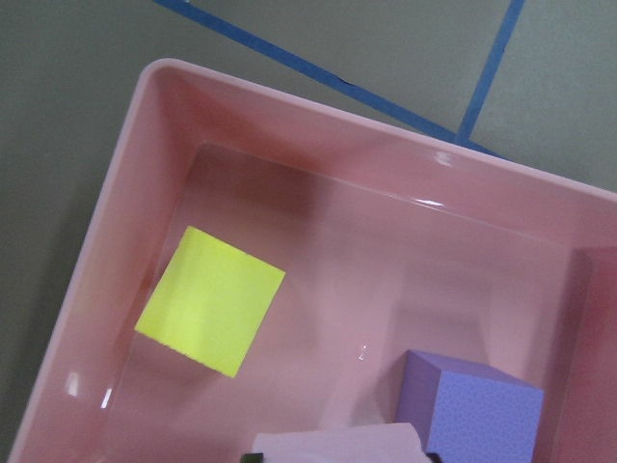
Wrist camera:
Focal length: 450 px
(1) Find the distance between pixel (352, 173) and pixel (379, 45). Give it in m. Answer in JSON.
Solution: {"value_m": 0.104}
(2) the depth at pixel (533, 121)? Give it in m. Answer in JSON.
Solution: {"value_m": 0.335}
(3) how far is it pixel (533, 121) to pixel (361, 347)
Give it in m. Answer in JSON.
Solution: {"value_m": 0.212}
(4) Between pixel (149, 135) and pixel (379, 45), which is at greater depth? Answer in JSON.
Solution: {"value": "pixel (379, 45)"}
